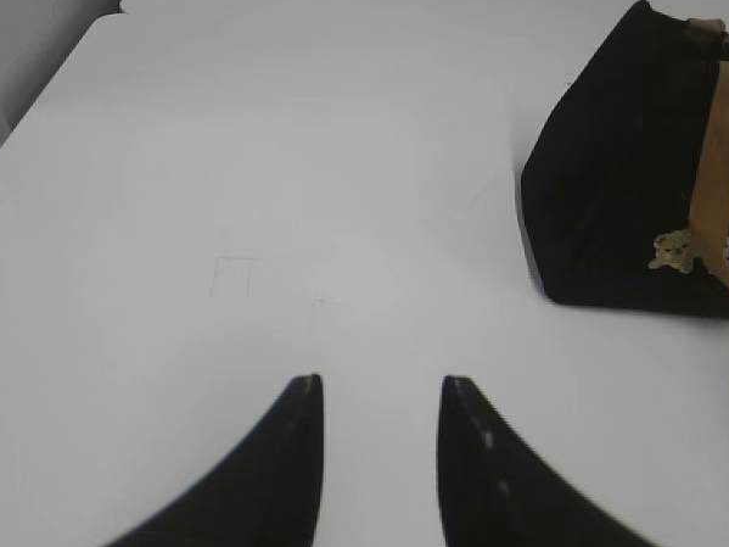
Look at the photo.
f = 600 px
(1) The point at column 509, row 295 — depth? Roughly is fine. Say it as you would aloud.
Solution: forty-seven centimetres
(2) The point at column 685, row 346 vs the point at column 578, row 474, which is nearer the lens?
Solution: the point at column 578, row 474
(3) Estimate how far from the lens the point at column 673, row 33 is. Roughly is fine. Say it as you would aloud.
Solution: thirty-five centimetres
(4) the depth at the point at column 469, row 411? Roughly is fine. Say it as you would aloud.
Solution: ten centimetres
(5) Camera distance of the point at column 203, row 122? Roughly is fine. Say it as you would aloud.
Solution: sixty centimetres
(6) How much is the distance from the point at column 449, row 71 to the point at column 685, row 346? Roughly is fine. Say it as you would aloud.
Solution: forty-one centimetres
